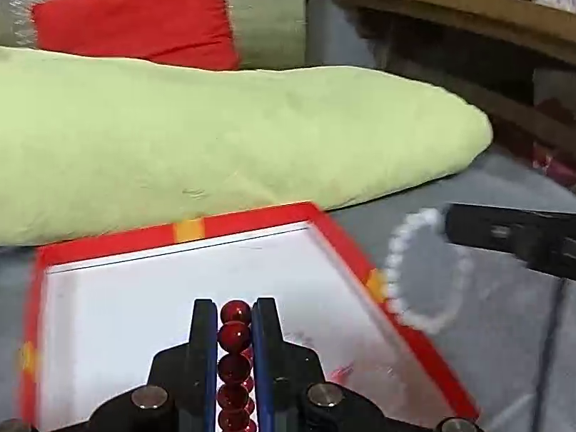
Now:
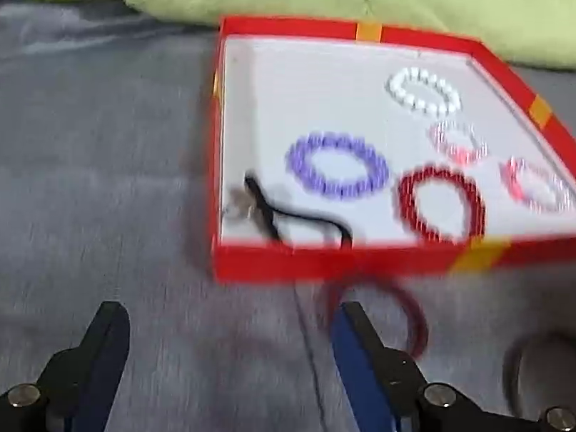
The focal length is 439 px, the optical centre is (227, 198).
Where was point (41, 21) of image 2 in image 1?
out of view
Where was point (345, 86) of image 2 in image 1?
[163, 311]
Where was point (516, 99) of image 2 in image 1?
[354, 269]
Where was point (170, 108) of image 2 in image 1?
[1, 367]
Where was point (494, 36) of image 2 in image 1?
[330, 187]
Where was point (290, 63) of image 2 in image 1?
[111, 290]
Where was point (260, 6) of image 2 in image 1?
[78, 223]
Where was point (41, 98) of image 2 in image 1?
out of view
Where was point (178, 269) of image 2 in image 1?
out of view
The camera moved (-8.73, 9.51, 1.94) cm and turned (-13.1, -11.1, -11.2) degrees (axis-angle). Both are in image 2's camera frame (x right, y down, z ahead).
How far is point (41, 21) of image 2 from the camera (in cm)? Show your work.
In image 1: out of view, so can't triangulate
Depth: about 43.4 cm
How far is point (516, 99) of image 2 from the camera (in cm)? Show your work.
In image 1: (354, 269)
Lens distortion: too large to triangulate
Depth: about 32.3 cm
